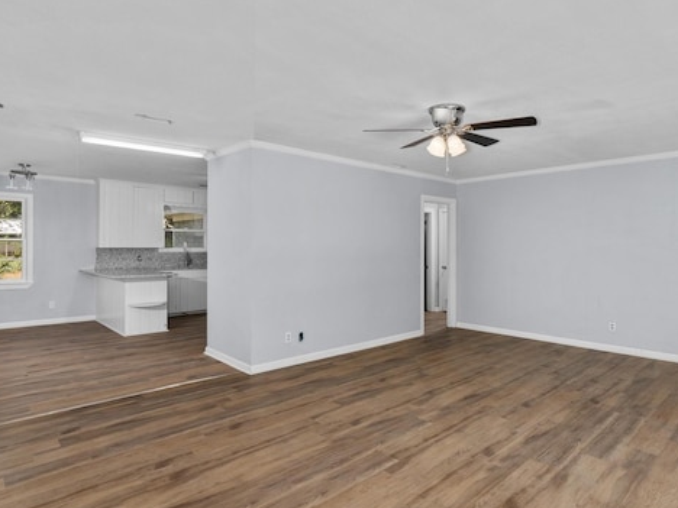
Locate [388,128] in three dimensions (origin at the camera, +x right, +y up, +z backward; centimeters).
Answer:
(46, 116, -389)

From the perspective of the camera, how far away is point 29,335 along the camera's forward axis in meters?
6.34

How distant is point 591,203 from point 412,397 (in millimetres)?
3712

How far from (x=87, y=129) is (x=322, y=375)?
130 inches

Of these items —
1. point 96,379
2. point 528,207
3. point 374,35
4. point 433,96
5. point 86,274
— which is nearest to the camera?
point 374,35

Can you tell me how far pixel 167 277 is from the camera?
21.7ft

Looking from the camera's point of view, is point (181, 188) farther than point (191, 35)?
Yes

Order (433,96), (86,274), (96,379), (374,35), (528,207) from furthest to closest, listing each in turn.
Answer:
(86,274), (528,207), (96,379), (433,96), (374,35)

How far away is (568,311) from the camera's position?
224 inches

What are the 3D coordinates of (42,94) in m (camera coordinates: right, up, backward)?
(-2.15, 1.16, -3.15)

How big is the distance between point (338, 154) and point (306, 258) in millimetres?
1288

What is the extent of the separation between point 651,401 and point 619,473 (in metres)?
1.55

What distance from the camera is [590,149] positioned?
471cm

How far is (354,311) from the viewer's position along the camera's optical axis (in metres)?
5.37

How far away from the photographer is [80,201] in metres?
7.40

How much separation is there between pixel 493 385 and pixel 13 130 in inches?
208

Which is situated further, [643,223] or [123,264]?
[123,264]

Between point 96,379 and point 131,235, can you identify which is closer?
point 96,379

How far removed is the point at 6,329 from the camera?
6.70m

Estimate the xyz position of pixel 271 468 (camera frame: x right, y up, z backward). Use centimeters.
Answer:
(-41, -131, -258)

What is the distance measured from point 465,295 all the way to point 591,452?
4.19 metres

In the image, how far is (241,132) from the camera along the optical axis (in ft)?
13.5

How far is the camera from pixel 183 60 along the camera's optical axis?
2.53 m
